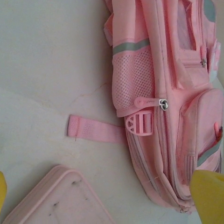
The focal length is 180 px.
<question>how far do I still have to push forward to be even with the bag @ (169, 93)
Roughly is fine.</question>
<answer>155 millimeters</answer>
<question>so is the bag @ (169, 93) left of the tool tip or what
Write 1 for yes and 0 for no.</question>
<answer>0</answer>
